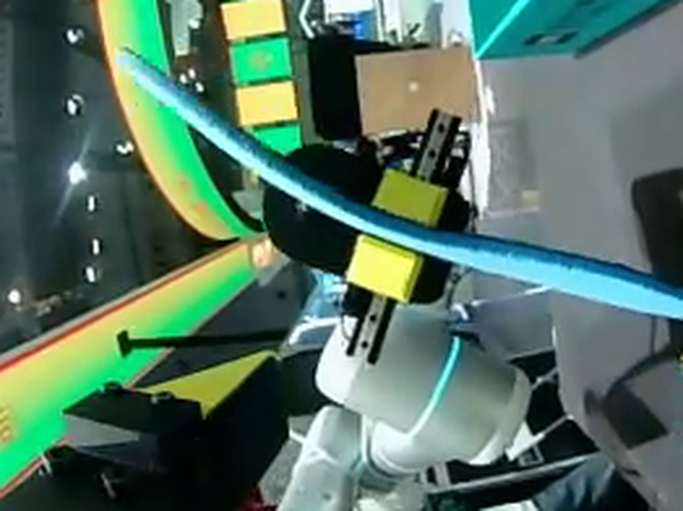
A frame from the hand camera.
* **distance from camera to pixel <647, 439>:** 60 centimeters.
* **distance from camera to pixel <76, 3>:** 619 centimeters.
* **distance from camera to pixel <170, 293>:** 791 centimeters.
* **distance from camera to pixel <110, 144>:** 728 centimeters.
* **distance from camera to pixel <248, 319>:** 839 centimeters.
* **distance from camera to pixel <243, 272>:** 884 centimeters.
